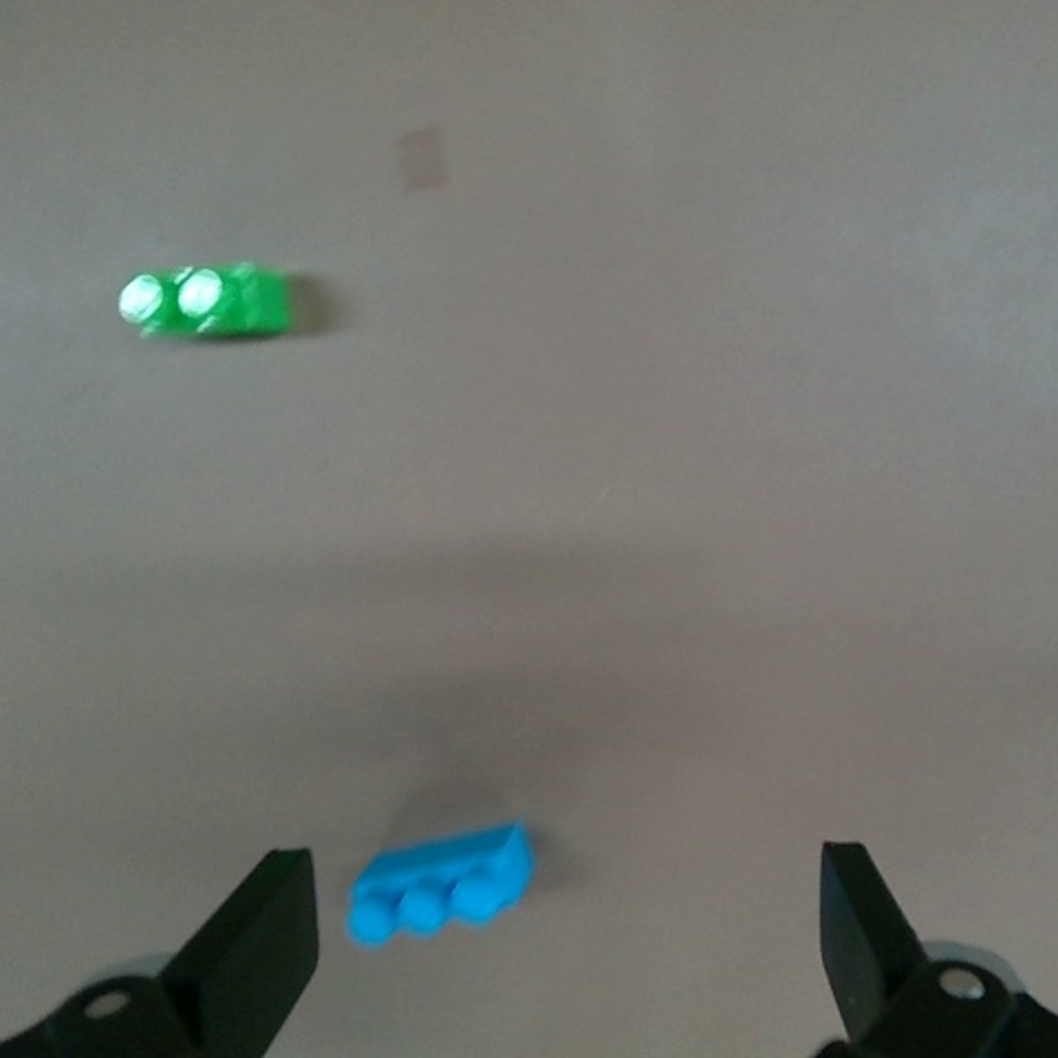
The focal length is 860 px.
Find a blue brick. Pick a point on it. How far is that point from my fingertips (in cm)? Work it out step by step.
Where the fingertips would meet: at (572, 861), depth ≈ 16.4 cm
Blue brick: at (439, 884), depth ≈ 47.4 cm
Ahead = object depth - fingertip depth = 47.4 - 16.4 = 31.0 cm
Right of the fingertips ≈ -9.4 cm
Down from the fingertips ≈ 13.1 cm
Straight-line distance = √(ahead² + right² + down²) = √(31.0² + (-9.4)² + 13.1²) = 34.9 cm
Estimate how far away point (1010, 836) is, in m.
0.480
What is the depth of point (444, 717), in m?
0.506
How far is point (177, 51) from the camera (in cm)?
45.3
